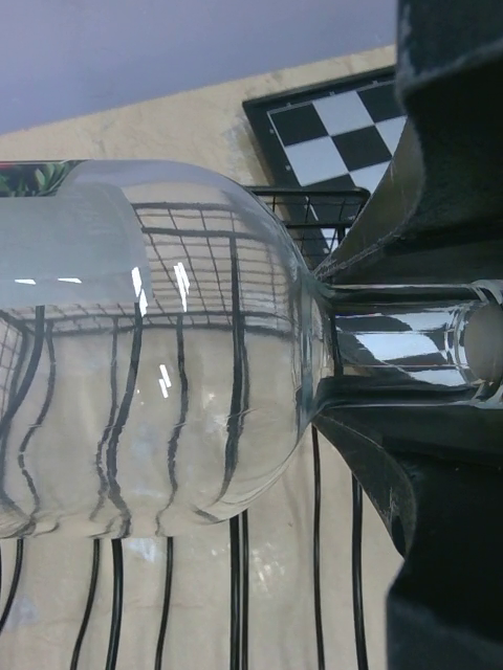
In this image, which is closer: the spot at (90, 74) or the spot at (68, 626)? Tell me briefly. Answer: Should be the spot at (68, 626).
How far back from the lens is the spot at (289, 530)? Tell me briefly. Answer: Somewhere near 0.254 m.
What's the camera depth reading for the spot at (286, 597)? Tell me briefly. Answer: 0.242 m from the camera.
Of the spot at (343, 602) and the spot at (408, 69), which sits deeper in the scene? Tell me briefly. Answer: The spot at (343, 602) is the more distant one.
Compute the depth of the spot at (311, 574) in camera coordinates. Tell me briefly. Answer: Somewhere near 0.246 m.
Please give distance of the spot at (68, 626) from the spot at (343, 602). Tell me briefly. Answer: Looks like 0.147 m.
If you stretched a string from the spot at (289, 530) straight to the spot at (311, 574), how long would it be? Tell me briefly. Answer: Somewhere around 0.026 m.
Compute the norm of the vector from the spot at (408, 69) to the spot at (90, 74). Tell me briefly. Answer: It's about 0.404 m.
